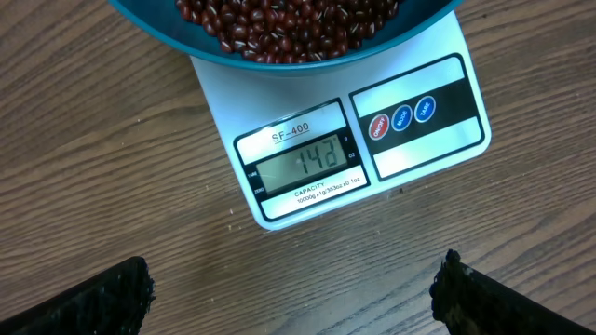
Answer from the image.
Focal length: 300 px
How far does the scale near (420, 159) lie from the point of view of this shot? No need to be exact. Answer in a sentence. The camera's distance to the scale near (420, 159) comes out to 18 cm.
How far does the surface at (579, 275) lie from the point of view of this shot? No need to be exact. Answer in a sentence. The camera's distance to the surface at (579, 275) comes out to 19 cm.
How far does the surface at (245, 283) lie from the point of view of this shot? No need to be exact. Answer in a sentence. The camera's distance to the surface at (245, 283) comes out to 20 cm.
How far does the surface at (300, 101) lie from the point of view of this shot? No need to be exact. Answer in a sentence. The camera's distance to the surface at (300, 101) comes out to 18 cm.
